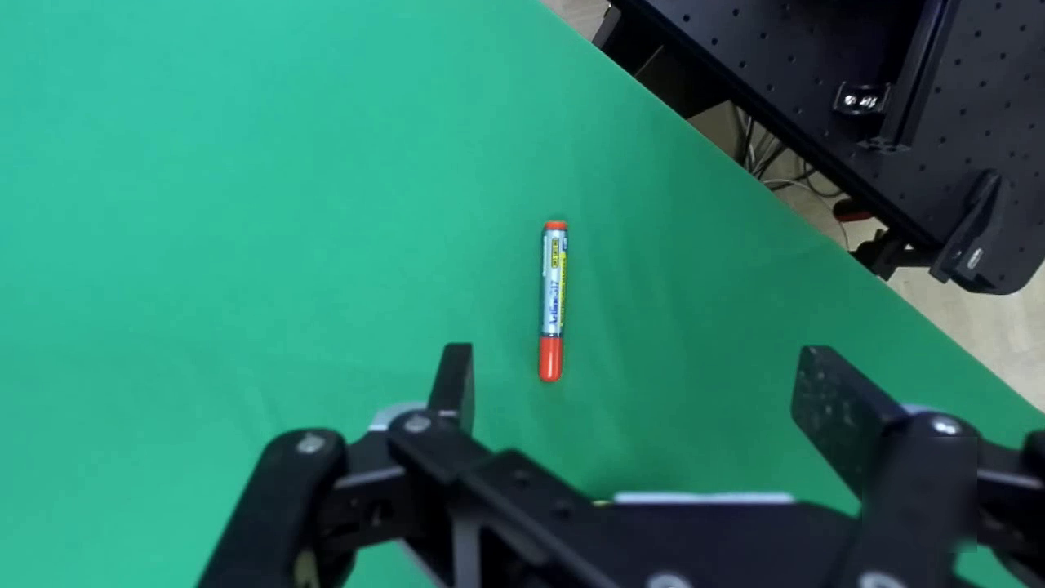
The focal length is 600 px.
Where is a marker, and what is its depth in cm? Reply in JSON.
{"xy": [553, 268], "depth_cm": 47.5}
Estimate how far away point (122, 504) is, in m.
0.473
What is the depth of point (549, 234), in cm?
47.4
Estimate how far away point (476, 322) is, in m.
0.488
